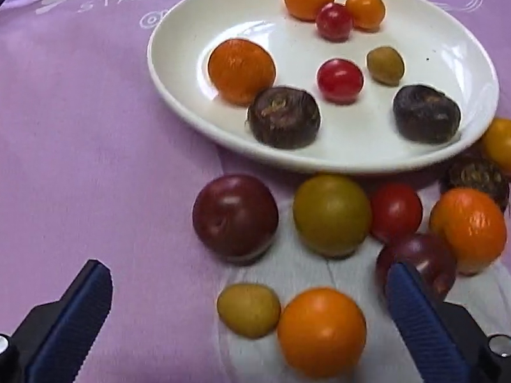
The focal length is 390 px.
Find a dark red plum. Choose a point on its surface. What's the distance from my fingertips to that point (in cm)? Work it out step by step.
Where the fingertips would meet: at (247, 264), depth ≈ 13.1 cm
Dark red plum: at (235, 216), depth ≈ 17.6 cm
Ahead = object depth − fingertip depth = 17.6 − 13.1 = 4.5 cm
Right of the fingertips ≈ -0.5 cm
Down from the fingertips ≈ -1.0 cm
Total distance = √(ahead² + right² + down²) = √(4.5² + (-0.5)² + (-1.0)²) = 4.6 cm
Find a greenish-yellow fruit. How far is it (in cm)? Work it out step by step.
Location: (332, 215)
Edges: (332, 174), (332, 258)
Apparent span = 258 − 174 = 84 px
True span ≈ 4.0 cm
Depth = focal length × true span / apparent span = 390 × 4.0 / 84 = 18.6 cm
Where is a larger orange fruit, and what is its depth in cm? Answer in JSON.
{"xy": [469, 231], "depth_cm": 15.7}
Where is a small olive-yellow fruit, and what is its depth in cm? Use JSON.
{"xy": [249, 309], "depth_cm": 15.6}
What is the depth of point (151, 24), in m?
0.353
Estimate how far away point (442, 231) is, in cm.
16.9
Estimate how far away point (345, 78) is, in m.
0.245
